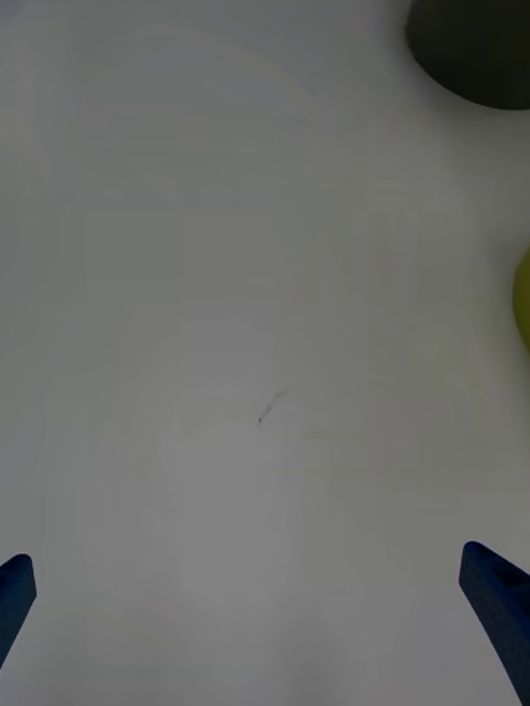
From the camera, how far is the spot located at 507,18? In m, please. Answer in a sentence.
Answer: From where the picture was taken, the spot located at 507,18 is about 0.455 m away.
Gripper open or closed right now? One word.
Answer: Open
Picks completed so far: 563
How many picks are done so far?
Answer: 563 picks
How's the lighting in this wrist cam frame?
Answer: It's dim, with the pale surface looking grayish.
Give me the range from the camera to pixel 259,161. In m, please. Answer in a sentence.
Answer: Looking through the camera, pixel 259,161 is about 0.449 m away.
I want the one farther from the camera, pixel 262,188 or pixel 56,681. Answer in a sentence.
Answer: Looking at pixel 262,188 and pixel 56,681, the one further back is pixel 262,188.
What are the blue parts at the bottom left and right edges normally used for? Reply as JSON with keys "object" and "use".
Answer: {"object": "gripper fingers", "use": "grasping and holding objects"}
